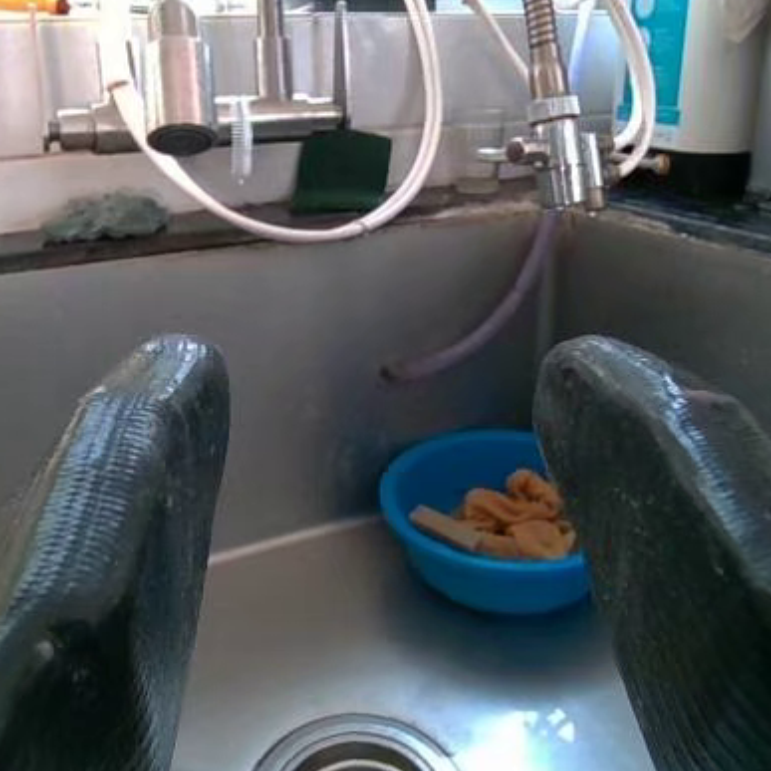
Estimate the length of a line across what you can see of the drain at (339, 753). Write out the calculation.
Physical size ≈ 8.8 cm
Opposite edges: (269, 753), (443, 753)
Size in pixels = 443 - 269 = 174 px
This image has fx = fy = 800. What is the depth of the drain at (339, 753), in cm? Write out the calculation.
Distance = focal length · physical size / size in pixels = 800 · 8.8 / 174 = 40.5 cm
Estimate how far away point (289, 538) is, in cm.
56.0
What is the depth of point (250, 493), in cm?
53.8
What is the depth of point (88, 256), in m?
0.453
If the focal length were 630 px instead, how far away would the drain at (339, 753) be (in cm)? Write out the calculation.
Distance = focal length · physical size / size in pixels = 630 · 8.8 / 174 = 31.9 cm
